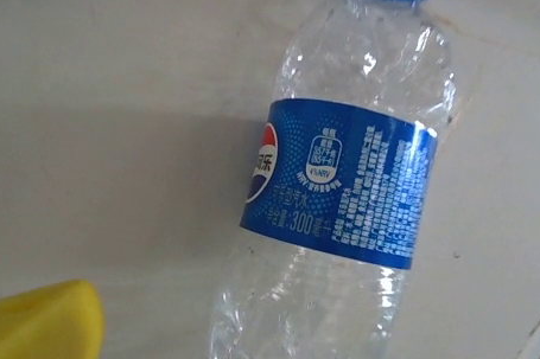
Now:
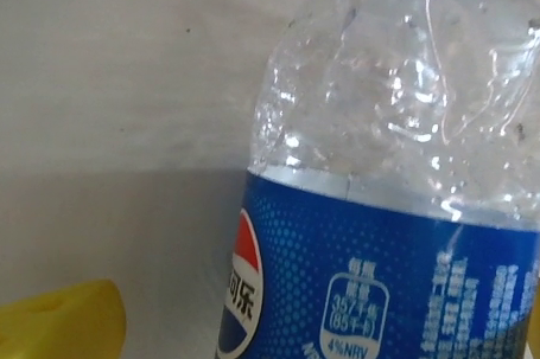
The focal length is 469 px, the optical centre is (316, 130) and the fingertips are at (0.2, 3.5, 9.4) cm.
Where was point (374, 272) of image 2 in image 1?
[335, 134]
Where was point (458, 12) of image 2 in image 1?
[383, 14]
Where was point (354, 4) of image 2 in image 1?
[333, 10]
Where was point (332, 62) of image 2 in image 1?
[321, 38]
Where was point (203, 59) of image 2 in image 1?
[246, 51]
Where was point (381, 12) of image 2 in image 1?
[347, 13]
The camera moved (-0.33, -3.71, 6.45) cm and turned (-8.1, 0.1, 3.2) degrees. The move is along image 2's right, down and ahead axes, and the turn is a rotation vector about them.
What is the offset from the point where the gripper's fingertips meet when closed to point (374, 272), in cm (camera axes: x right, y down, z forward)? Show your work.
In image 1: (335, 134)
Lens distortion: small
Without the rotation = (335, 134) rotated by (8.1, -0.1, -3.2) degrees = (333, 66)
Parallax in y = 66 - 272 = -206 px
Pixels from centre = 66 - 130 = -64 px
Depth = (focal length * move down - pixels from centre * move ahead) / parallax = (469 * (-3.71) - (-64) * 6.45) / (-206) = (-1739.99 - (-412.8)) / (-206) = -1327.19 / (-206) = 6.4 cm
Right of the camera = (x - centre x) * depth / focal length = (374 - 316) * 6.4 / 469 = 0.8 cm
Down from the camera = (y - centre y) * depth / focal length = (272 - 130) * 6.4 / 469 = 1.9 cm
Offset = (right, down, depth) - fingertips = (0.8, 1.9, 6.4) - (0.2, 3.5, 9.4) = (0.6, -1.6, -3.0) cm
If I closed now, would that point be between the fingertips? no
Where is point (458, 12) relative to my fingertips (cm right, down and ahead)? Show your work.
In image 1: (383, 14)
Lens distortion: small
Without the rotation = (383, 14) rotated by (8.1, -0.1, -3.2) degrees = (377, -63)
Parallax in x = 377 - 458 = -81 px
Pixels from centre = 377 - 316 = 61 px
Depth = (focal length * move right - pixels from centre * move ahead) / parallax = (469 * (-0.33) - 61 * 6.45) / (-81) = (-154.77 - 393.45) / (-81) = -548.22 / (-81) = 6.8 cm
Right of the camera = (x - centre x) * depth / focal length = (458 - 316) * 6.8 / 469 = 2.1 cm
Down from the camera = (y - centre y) * depth / focal length = (12 - 130) * 6.8 / 469 = -1.7 cm
Offset = (right, down, depth) - fingertips = (2.1, -1.7, 6.8) - (0.2, 3.5, 9.4) = (1.9, -5.2, -2.6) cm
If I closed now, would that point be between the fingertips? no
